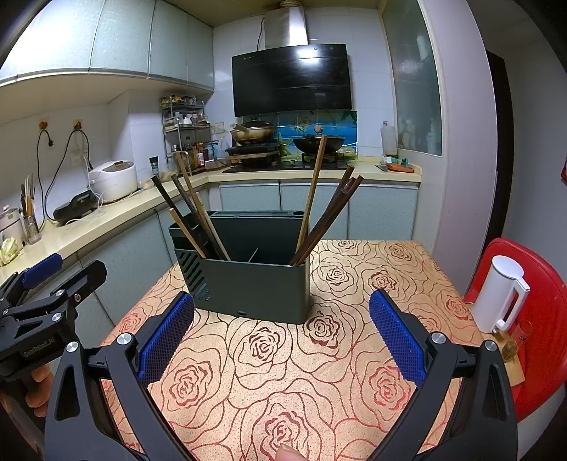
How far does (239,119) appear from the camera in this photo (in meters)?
1.539

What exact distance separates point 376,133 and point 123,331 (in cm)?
171.4

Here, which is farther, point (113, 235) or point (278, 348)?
point (113, 235)

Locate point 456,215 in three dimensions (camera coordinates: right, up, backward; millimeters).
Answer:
(744, 73, -706)

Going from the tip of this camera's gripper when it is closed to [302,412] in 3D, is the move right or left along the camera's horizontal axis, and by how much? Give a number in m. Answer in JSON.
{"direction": "right", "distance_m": 0.022}

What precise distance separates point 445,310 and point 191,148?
1.552 m

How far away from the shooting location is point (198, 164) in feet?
4.697

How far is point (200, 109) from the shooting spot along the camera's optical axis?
1455 millimetres

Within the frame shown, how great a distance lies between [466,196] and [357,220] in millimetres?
589

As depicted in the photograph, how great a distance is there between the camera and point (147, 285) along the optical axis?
78.3 cm

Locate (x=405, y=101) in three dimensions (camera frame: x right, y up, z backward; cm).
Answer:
(77.4, 81.9, -102.4)

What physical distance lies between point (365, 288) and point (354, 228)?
79.3 cm

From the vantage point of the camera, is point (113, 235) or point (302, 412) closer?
point (302, 412)

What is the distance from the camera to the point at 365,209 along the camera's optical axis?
1076mm

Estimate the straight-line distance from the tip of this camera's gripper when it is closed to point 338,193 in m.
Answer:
0.146

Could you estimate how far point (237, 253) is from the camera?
0.343 metres

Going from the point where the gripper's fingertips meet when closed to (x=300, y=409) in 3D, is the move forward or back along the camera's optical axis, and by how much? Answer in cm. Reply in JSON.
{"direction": "forward", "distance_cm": 6.1}

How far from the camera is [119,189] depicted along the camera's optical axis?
882 mm

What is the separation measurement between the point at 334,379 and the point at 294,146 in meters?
1.565

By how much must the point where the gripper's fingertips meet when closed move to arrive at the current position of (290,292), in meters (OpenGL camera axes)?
(0.011, -0.047, -0.168)

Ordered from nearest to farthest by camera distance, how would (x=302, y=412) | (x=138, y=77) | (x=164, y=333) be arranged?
(x=164, y=333)
(x=302, y=412)
(x=138, y=77)

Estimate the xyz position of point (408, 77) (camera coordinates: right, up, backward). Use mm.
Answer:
(732, 894, -855)

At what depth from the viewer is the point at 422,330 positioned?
0.209 feet

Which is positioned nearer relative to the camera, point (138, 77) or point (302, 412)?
point (302, 412)

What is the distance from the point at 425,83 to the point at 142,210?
1.382m

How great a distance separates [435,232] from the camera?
781 millimetres

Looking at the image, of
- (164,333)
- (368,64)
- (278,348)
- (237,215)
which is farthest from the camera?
(368,64)
